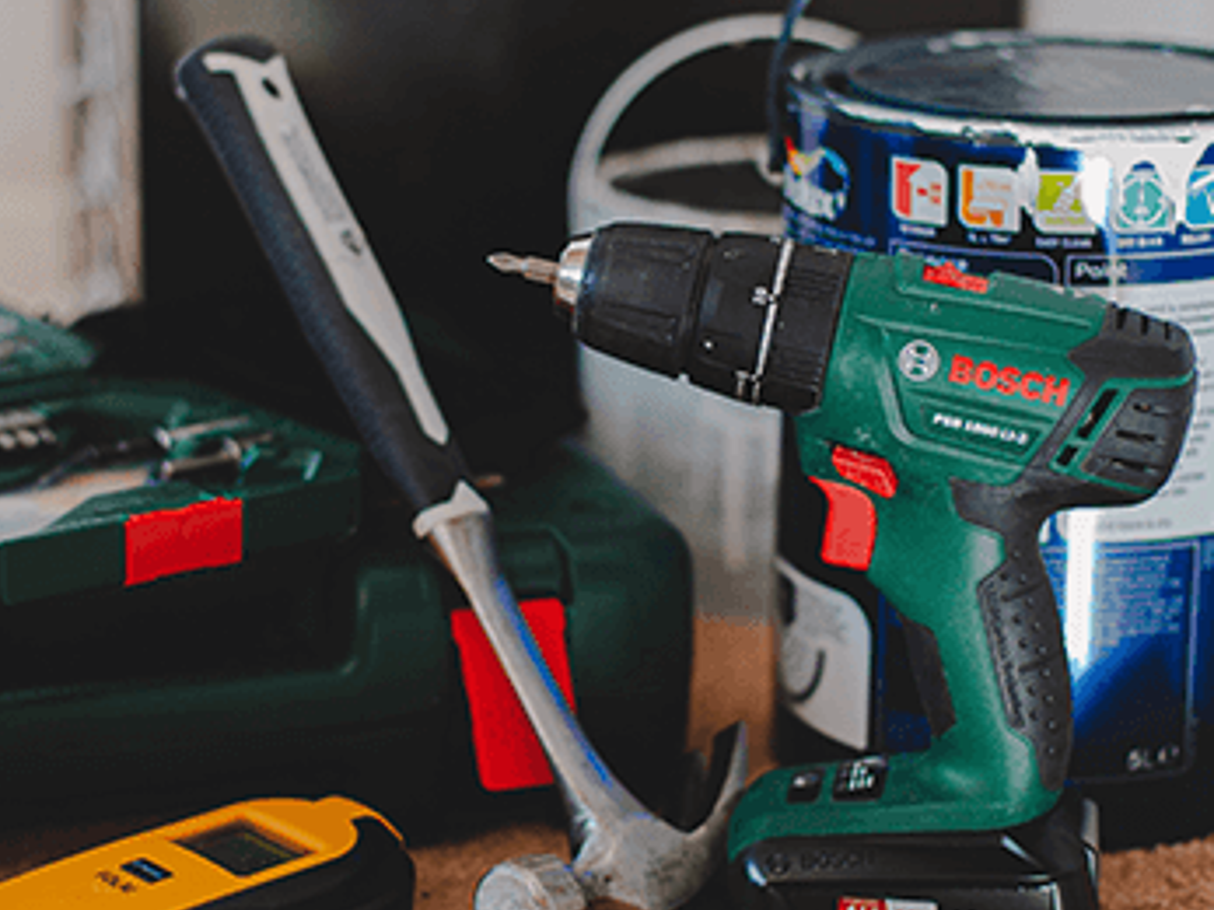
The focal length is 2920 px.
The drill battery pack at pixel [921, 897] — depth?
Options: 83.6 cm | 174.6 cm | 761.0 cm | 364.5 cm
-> 83.6 cm
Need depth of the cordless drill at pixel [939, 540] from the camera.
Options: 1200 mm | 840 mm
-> 840 mm
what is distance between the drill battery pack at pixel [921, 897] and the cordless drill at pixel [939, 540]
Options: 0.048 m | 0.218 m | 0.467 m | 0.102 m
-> 0.102 m
